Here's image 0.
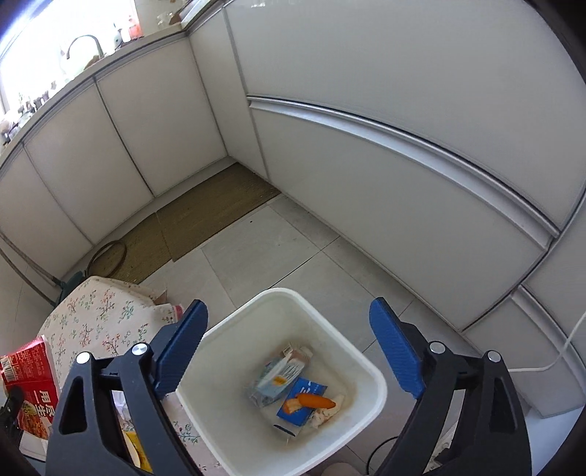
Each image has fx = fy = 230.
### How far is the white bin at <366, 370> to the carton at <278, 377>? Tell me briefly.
roughly 26.7 cm

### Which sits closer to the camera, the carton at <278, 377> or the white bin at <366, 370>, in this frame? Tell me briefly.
The white bin is nearer the lens.

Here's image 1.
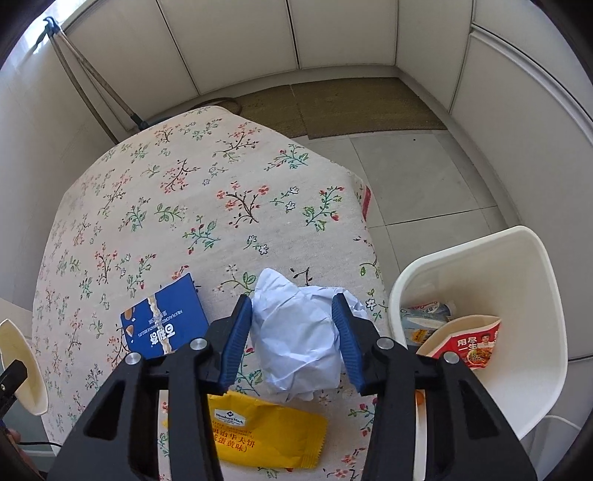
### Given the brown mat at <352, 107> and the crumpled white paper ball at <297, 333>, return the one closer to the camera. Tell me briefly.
The crumpled white paper ball, I think.

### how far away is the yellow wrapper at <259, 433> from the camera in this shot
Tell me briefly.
12.0 cm.

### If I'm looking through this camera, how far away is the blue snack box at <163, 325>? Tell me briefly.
It's about 15.5 cm away.

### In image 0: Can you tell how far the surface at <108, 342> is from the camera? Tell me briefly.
It's 28.4 cm away.

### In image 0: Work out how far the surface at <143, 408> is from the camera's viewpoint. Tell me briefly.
About 3.9 cm.

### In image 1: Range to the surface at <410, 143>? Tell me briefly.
It's roughly 55.9 cm from the lens.

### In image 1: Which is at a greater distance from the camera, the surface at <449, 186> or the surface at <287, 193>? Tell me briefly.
Farther: the surface at <449, 186>

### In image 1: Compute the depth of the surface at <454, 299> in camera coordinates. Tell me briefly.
The surface at <454, 299> sits about 32.4 cm away.

